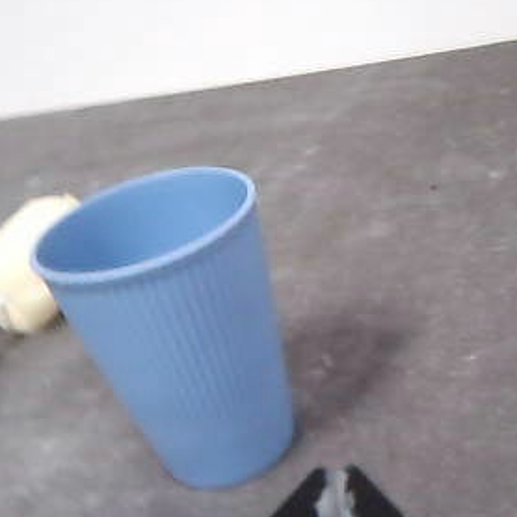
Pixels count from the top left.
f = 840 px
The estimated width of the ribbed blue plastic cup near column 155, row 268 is 2.7 inches.
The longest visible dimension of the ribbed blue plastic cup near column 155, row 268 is 4.8 inches.
